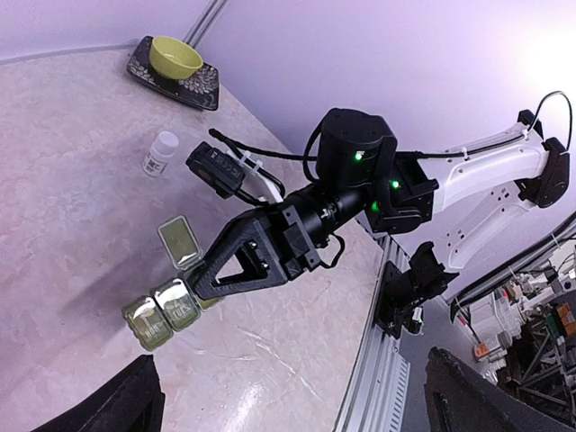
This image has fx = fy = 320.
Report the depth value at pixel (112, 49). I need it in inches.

20.6 inches

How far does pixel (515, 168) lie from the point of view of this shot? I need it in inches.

12.6 inches

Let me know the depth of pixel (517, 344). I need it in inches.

117.9 inches

